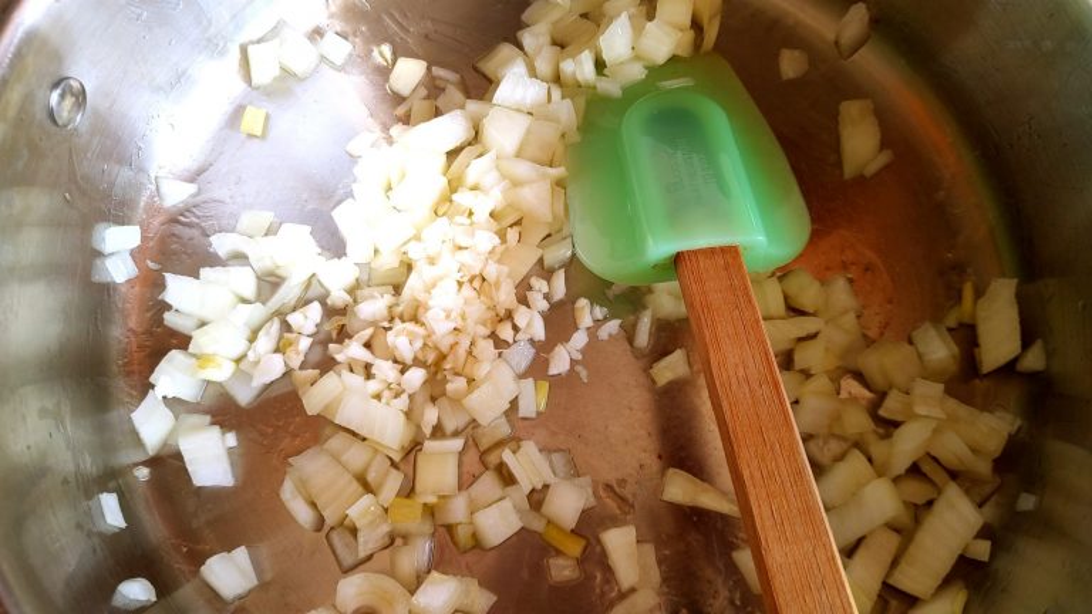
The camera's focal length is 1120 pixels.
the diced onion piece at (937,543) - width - 0.4 inches
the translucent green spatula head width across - 2.2 inches
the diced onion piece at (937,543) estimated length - 1.0 inches
